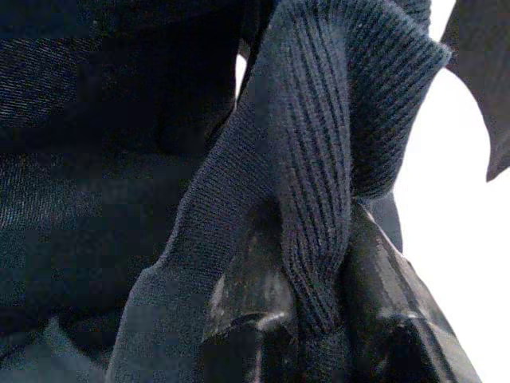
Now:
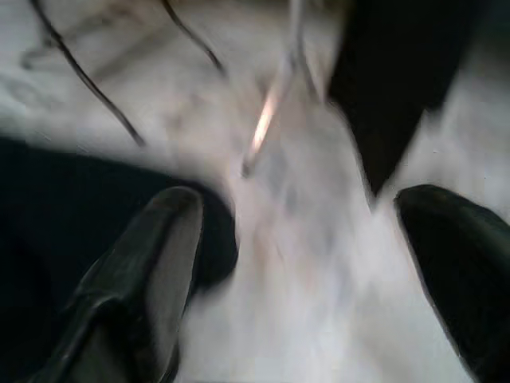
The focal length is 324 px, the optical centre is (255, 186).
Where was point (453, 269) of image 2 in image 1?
on the gripper
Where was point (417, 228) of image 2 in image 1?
on the gripper
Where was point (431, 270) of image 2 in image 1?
on the gripper
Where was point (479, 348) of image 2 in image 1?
on the gripper
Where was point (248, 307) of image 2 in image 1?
hidden
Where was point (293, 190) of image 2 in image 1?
hidden
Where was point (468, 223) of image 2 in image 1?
on the gripper
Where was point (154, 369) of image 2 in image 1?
on the gripper
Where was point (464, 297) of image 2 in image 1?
on the gripper
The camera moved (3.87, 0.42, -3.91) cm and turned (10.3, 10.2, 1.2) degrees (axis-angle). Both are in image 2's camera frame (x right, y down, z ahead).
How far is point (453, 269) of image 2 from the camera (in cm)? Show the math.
Match in image 1: it moves with the camera, so can't triangulate
Estimated depth: about 7.4 cm
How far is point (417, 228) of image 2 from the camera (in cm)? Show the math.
Match in image 1: it moves with the camera, so can't triangulate
Estimated depth: about 9.0 cm
